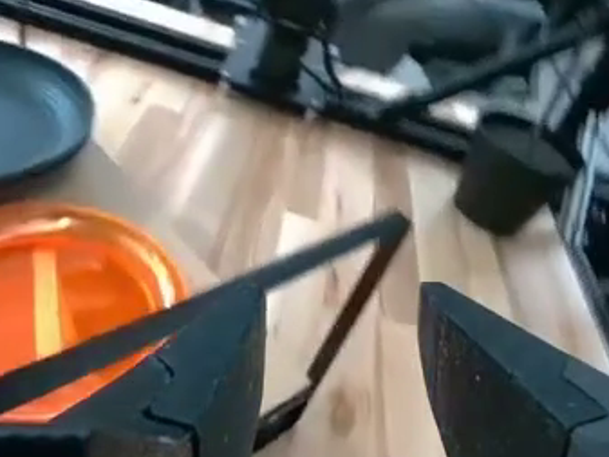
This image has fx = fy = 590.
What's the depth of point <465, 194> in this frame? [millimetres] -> 631 millimetres
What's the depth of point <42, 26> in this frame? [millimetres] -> 672 millimetres
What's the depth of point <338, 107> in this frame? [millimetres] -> 711 millimetres
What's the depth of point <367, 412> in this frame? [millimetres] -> 408 millimetres
